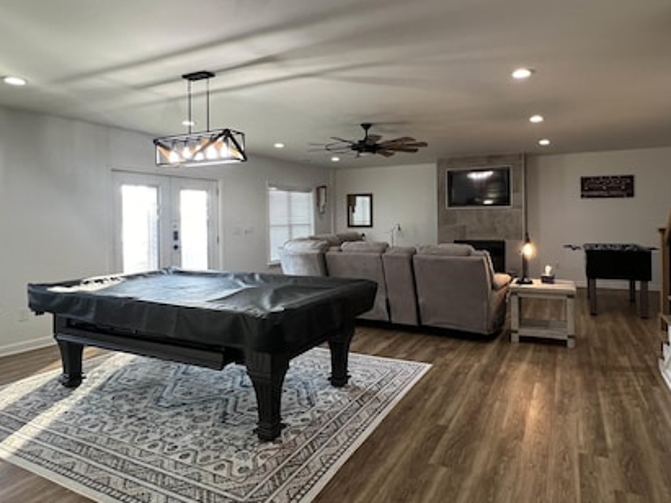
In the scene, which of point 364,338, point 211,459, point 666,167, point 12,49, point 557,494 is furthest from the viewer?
point 666,167

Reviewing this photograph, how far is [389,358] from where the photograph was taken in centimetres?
402

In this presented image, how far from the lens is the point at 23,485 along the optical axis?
7.80ft

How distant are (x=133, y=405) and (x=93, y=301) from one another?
783 mm

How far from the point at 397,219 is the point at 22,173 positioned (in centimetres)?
642

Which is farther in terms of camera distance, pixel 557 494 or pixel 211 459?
pixel 211 459

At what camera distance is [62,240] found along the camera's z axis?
4959mm

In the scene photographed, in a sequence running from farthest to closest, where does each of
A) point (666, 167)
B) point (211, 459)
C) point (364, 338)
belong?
point (666, 167) → point (364, 338) → point (211, 459)

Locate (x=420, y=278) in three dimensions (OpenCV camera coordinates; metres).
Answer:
(0.95, 0.27, 4.56)

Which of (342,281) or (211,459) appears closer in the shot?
(211,459)

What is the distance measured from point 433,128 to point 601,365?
10.9 ft

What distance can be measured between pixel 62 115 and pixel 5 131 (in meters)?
0.52

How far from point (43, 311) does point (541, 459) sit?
3.55 m

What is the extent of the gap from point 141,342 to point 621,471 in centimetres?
295

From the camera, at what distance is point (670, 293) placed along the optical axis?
11.2 ft

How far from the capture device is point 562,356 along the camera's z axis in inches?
151

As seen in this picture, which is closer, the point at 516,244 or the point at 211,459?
the point at 211,459

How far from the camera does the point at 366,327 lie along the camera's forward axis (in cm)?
523

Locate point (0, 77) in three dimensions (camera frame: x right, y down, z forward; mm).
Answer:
(-2637, -1410, 3539)

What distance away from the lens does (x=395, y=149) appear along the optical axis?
4981mm

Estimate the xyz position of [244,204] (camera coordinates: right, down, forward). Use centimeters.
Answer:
(-149, -83, 727)

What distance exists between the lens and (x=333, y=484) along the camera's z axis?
2221 mm

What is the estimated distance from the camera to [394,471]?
2.29 metres
